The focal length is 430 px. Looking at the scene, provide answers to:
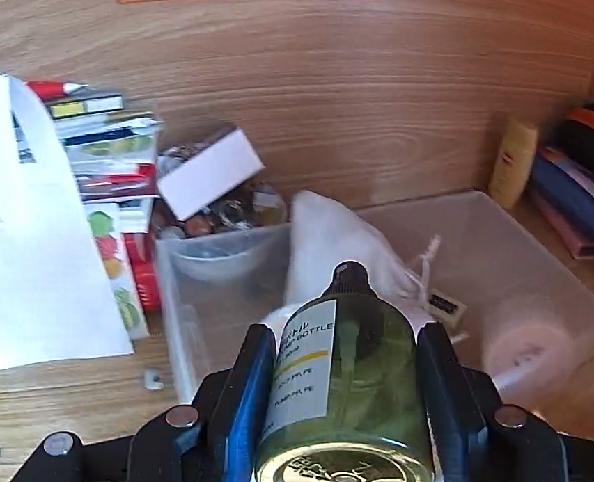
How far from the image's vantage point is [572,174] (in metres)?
0.380

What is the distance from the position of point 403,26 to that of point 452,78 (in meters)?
0.082

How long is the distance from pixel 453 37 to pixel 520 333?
11.21 inches

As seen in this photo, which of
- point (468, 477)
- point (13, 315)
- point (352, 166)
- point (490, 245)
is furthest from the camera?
point (352, 166)

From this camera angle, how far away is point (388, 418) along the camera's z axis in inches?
3.14

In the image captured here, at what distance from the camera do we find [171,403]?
0.257 meters

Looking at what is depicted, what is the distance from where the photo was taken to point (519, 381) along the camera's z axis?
0.649 ft

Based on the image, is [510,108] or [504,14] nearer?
[504,14]

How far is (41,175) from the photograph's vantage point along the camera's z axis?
0.621 ft

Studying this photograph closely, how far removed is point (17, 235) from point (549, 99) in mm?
538

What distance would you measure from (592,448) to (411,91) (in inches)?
14.64

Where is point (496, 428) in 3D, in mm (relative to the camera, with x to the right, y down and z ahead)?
(37, 36, 69)

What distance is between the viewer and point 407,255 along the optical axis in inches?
13.61

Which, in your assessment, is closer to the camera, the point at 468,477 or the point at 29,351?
the point at 468,477

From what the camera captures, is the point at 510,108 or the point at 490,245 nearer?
the point at 490,245

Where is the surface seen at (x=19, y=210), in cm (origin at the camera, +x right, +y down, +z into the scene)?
(-11.8, -1.2, 15.3)

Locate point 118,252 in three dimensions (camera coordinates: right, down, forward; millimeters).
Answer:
(-116, 8, 260)

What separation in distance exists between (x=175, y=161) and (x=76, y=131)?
0.079 meters

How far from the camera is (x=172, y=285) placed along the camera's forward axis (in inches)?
9.31

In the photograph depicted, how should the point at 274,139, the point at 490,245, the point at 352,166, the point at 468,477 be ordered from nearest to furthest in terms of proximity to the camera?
the point at 468,477 < the point at 490,245 < the point at 274,139 < the point at 352,166

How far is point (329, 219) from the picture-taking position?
0.262 metres

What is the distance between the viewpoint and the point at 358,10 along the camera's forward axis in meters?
0.319

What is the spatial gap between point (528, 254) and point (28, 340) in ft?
1.213
